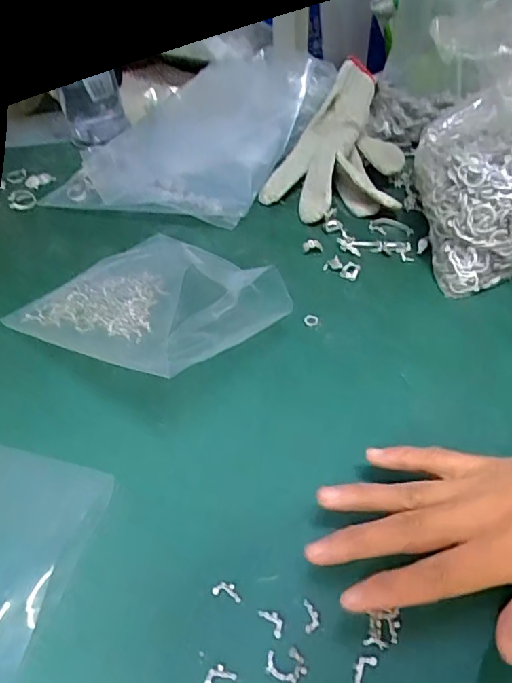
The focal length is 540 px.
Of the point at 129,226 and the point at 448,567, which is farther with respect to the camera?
the point at 129,226

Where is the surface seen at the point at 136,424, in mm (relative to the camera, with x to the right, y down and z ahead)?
(-75, 52, 337)

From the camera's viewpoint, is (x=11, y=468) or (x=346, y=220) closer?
(x=11, y=468)

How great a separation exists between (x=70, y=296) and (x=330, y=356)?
0.201 metres

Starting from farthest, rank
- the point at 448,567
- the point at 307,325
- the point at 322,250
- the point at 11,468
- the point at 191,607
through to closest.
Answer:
the point at 322,250, the point at 307,325, the point at 11,468, the point at 191,607, the point at 448,567

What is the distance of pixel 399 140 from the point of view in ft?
1.886

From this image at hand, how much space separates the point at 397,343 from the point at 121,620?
0.243 meters

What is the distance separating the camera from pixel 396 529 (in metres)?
0.243

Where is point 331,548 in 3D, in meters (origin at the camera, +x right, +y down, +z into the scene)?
(0.034, 0.093, 0.244)

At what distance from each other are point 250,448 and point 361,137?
1.105ft

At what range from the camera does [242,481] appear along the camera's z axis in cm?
31.1

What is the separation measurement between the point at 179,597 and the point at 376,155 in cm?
41.2

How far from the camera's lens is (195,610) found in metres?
0.259

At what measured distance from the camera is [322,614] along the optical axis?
9.97 inches

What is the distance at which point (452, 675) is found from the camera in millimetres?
234

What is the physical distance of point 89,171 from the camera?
523 mm

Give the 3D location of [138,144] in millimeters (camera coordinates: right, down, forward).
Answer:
(-123, -205, 566)

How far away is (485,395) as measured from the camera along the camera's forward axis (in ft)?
1.120

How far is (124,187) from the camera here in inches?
20.25

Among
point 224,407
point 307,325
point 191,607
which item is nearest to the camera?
point 191,607

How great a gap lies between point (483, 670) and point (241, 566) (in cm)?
11.6

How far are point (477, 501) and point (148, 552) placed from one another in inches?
6.41

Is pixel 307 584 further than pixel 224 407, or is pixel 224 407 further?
pixel 224 407
